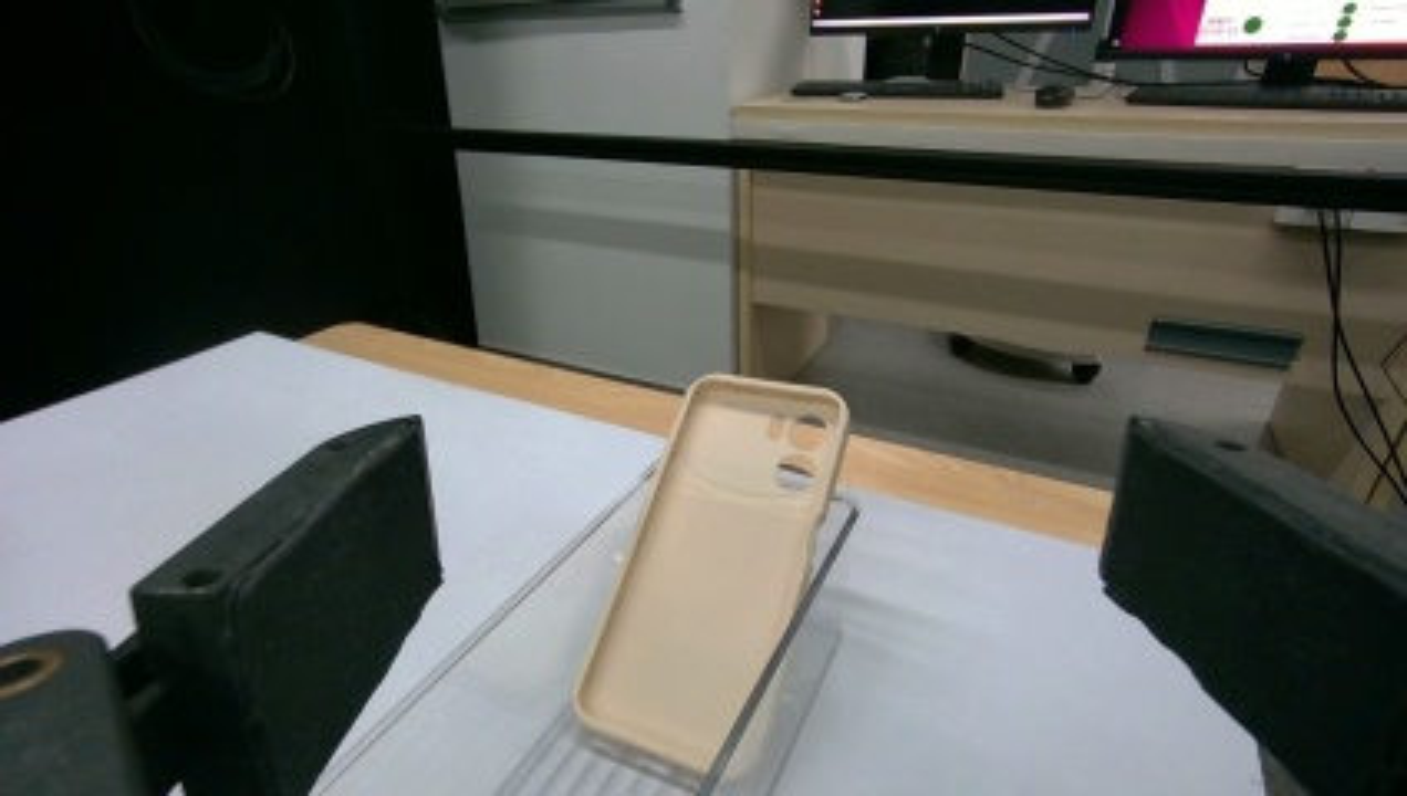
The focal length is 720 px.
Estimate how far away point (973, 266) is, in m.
1.373
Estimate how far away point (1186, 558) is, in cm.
8.0
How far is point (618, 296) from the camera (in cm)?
177.2
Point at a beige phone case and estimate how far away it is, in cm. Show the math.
Pixel: (715, 575)
Endpoints: (649, 750), (784, 387)
Apparent size = √((784 - 649)² + (750 - 387)²) = 387 px
Physical size ≈ 16.7 cm
Distance from the camera = focal length · physical size / apparent size = 720 · 16.7 / 387 = 31.1 cm
